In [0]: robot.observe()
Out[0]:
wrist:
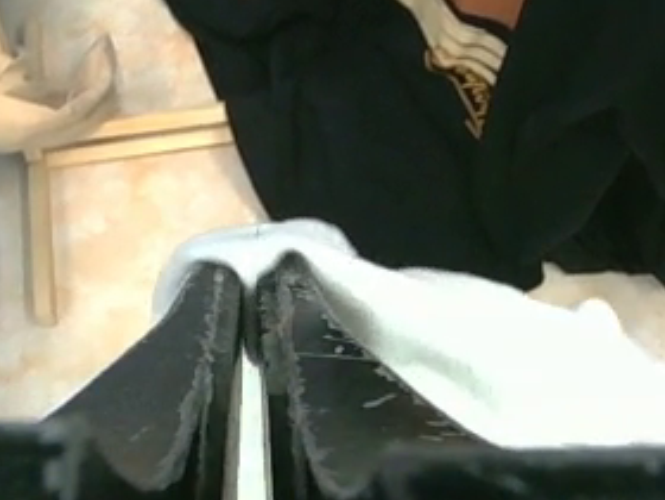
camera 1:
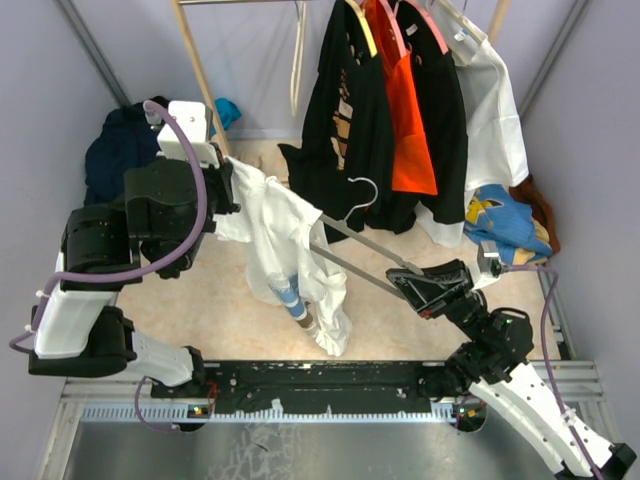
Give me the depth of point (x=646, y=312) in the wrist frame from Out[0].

approximately 71 cm

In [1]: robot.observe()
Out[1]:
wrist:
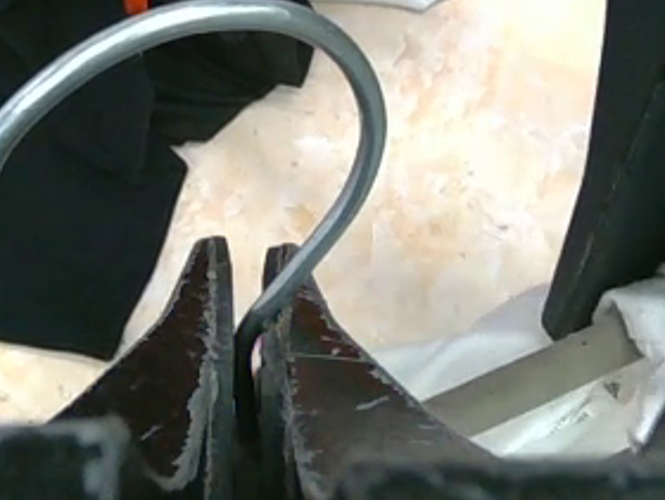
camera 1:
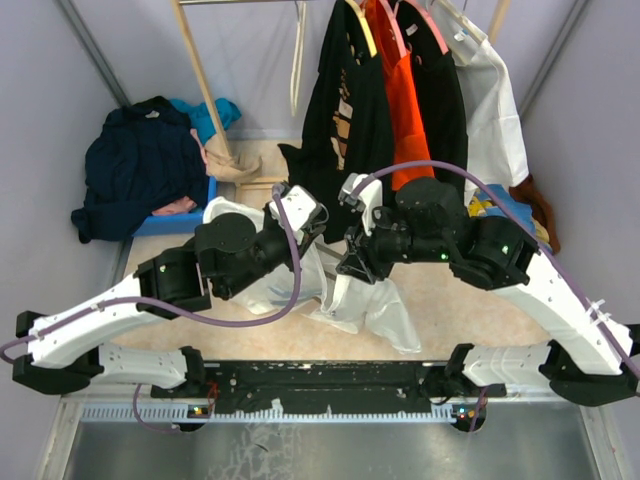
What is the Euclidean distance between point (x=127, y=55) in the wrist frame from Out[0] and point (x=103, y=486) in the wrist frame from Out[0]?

approximately 77 cm

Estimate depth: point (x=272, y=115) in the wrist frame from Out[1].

approximately 61 cm

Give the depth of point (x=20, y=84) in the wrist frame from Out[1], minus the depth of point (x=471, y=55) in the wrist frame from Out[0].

-15 cm

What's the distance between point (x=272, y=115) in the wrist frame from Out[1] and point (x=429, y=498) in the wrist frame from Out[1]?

approximately 58 cm

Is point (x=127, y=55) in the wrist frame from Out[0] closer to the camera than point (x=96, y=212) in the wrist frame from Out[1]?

no

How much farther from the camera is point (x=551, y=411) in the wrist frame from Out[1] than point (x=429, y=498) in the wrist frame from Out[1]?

approximately 13 cm

